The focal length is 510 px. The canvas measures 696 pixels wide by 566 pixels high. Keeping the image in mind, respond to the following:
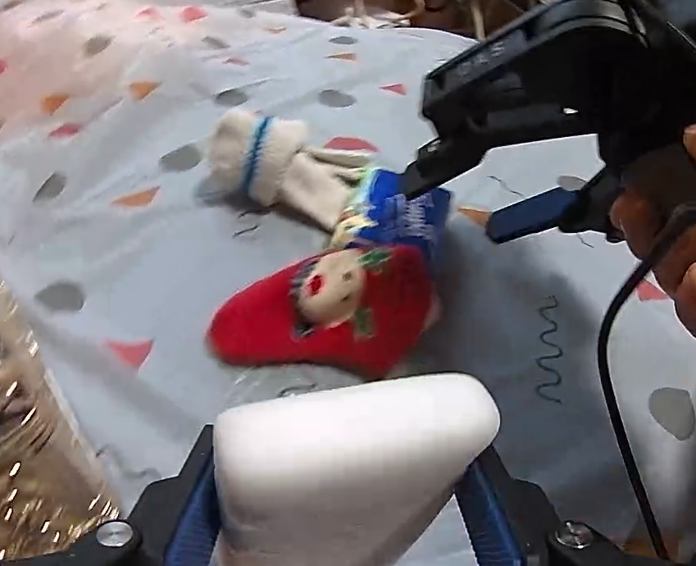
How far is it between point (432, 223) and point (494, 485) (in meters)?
0.185

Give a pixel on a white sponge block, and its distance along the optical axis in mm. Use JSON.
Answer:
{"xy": [346, 481], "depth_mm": 91}

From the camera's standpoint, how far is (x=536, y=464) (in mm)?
189

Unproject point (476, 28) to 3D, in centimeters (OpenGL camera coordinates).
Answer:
(44.2, 87.6, -153.4)

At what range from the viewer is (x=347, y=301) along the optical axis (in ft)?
0.705

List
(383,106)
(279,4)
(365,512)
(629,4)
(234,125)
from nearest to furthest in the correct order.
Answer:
(365,512), (629,4), (234,125), (383,106), (279,4)

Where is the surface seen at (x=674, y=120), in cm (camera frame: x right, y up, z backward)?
(10.1, 5.1, -12.7)

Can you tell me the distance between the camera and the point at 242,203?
31.2 centimetres

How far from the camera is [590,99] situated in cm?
14.6

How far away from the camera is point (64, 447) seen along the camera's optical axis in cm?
11.9

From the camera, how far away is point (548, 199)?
0.239 m

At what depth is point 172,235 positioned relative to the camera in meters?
0.287

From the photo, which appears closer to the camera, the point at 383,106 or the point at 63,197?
the point at 63,197

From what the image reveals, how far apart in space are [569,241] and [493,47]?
180 mm

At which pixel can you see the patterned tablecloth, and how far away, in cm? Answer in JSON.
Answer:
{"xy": [584, 427], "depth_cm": 20.2}

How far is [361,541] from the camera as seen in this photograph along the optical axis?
0.114 metres

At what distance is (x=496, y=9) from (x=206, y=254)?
184.4 centimetres

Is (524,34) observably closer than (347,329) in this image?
Yes

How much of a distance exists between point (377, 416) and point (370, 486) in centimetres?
1.5
